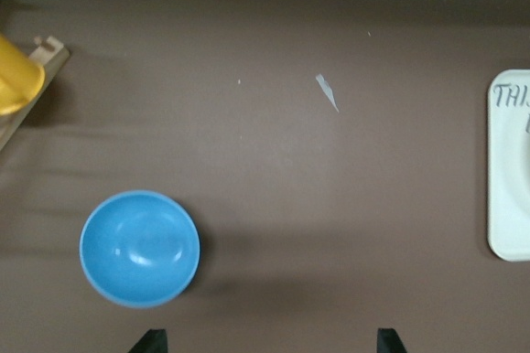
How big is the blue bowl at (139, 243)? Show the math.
Actual span ≈ 13.2 cm
Edge pixels: (80, 249), (199, 249)
Span in pixels = 199 − 80 = 119 px
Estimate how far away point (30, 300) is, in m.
0.449
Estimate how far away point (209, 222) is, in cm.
46.4
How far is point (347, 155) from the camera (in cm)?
47.6
